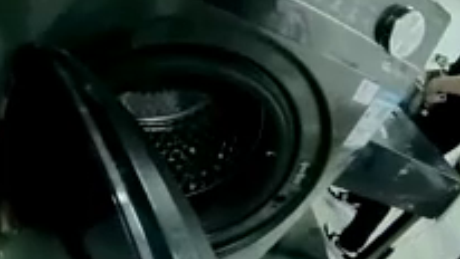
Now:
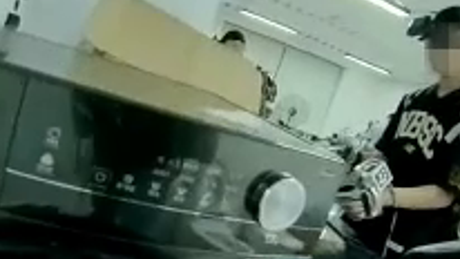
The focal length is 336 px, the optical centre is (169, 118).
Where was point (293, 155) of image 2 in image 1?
out of view
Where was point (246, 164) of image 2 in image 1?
out of view
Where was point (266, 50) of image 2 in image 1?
out of view
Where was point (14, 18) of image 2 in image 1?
out of view
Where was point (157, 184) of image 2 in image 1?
out of view
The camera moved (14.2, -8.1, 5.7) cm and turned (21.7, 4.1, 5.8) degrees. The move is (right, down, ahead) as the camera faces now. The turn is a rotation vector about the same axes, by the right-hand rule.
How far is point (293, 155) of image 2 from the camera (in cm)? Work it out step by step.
In image 1: out of view, so can't triangulate
Depth: about 35.7 cm
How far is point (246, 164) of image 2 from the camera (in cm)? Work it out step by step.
In image 1: out of view, so can't triangulate
Depth: about 34.2 cm
